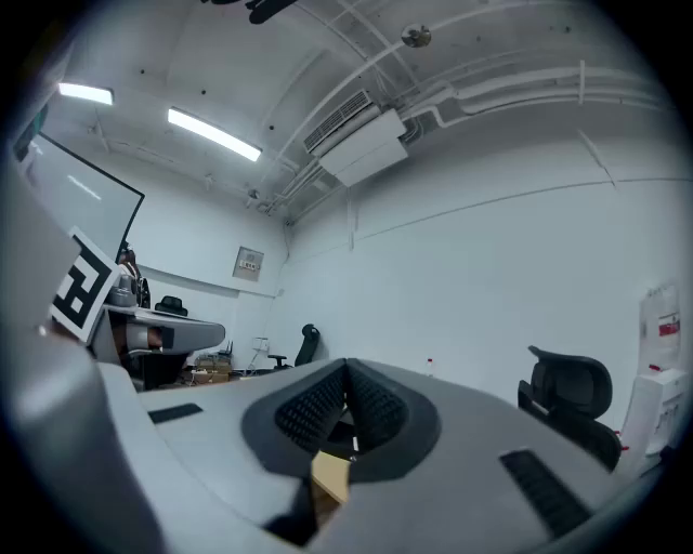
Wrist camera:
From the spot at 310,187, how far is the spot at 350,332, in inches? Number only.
95.0

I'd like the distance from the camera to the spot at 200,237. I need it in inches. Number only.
82.7

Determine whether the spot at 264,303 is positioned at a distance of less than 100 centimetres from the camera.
No.

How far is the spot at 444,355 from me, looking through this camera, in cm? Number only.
101.0

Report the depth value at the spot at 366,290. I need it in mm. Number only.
1642

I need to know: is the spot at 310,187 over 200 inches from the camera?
No.

